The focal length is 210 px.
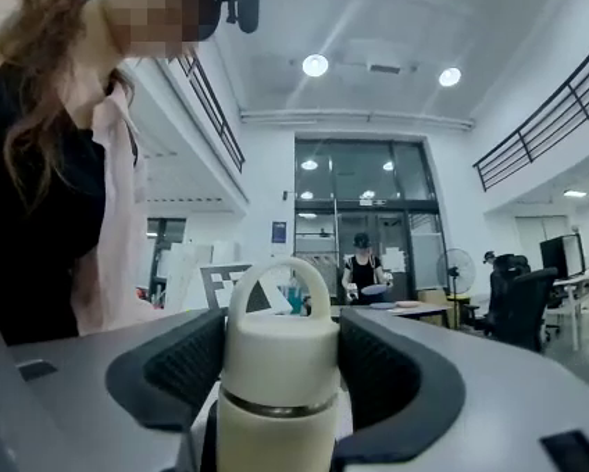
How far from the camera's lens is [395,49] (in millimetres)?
3159

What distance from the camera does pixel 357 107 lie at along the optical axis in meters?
4.659

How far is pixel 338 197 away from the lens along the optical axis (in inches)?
188.95

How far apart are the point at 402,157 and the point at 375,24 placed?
3.256m

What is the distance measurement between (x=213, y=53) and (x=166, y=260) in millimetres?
4729

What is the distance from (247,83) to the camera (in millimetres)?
4160

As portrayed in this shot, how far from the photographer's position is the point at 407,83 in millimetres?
3899

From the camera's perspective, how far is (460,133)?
15.382 feet

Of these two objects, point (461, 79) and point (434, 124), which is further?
point (434, 124)

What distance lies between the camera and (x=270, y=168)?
15.810 ft

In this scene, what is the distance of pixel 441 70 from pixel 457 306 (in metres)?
5.038

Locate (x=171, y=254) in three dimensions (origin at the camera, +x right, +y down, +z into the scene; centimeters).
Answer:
(-276.8, 48.1, 434.6)

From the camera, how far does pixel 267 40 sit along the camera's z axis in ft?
10.297

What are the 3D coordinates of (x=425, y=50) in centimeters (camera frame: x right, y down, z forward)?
(289.9, -381.4, 305.1)

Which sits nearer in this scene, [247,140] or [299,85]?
[299,85]

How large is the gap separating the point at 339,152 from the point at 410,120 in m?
2.130
